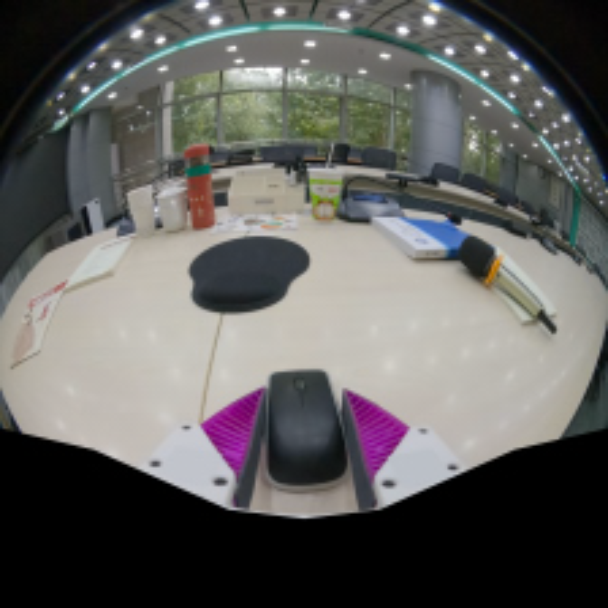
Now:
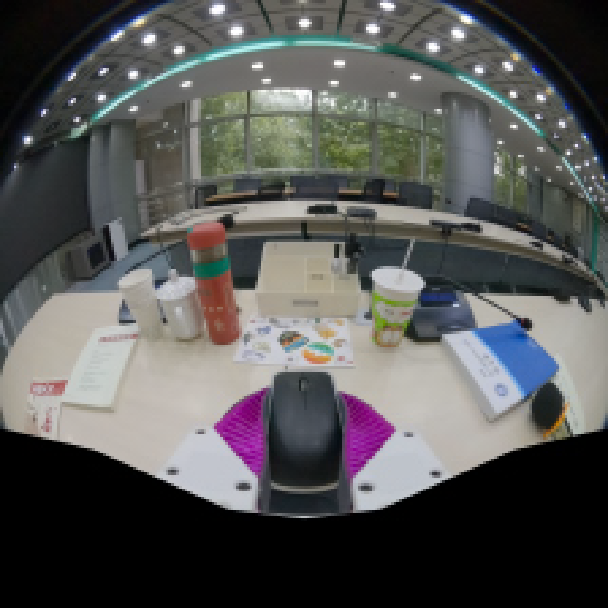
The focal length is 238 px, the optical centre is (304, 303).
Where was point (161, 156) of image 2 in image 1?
[134, 138]
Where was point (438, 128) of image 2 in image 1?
[408, 103]
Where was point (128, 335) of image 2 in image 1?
[127, 238]
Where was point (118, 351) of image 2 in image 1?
[118, 247]
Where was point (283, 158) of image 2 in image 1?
[253, 134]
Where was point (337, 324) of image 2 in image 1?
[288, 214]
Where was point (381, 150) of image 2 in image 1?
[352, 124]
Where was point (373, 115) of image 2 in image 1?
[343, 90]
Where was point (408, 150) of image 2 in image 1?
[379, 124]
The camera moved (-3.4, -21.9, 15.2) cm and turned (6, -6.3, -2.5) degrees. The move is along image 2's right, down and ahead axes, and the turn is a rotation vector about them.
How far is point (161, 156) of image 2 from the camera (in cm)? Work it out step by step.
Match in image 1: (134, 138)
Lens distortion: too large to triangulate
Depth by eye ≈ 377.8 cm
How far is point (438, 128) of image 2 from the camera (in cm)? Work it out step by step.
Match in image 1: (408, 103)
Lens distortion: too large to triangulate
Depth by eye ≈ 369.1 cm
